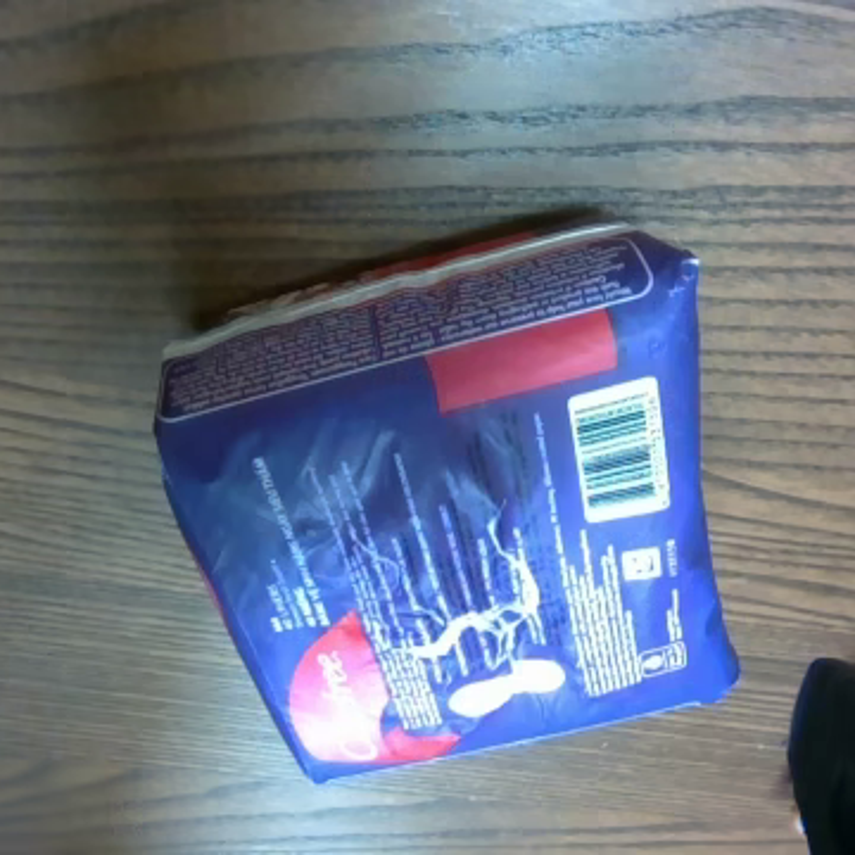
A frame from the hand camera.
the pack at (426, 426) left-right relation to gripper: Right.
gripper lateral delta to the barcode: Right by 51 millimetres.
distance from camera to the pack: 160 millimetres.
gripper advance to level with the barcode: 74 millimetres.
